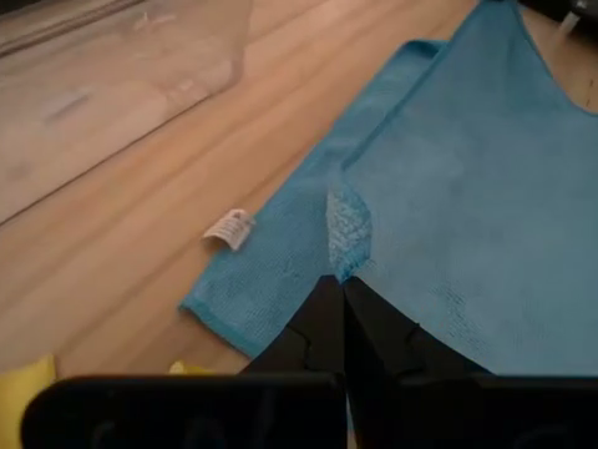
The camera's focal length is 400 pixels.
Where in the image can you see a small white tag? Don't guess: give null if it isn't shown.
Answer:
232,227
